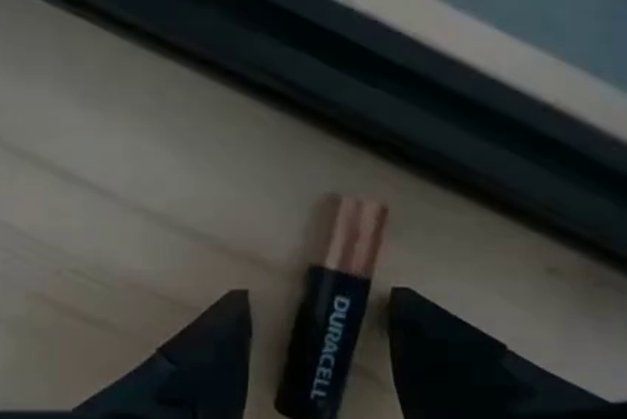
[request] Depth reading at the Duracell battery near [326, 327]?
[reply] 10.3 centimeters, roughly.
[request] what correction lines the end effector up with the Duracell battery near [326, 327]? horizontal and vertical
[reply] 0.3 centimeters to the right and 0.0 centimeters down.
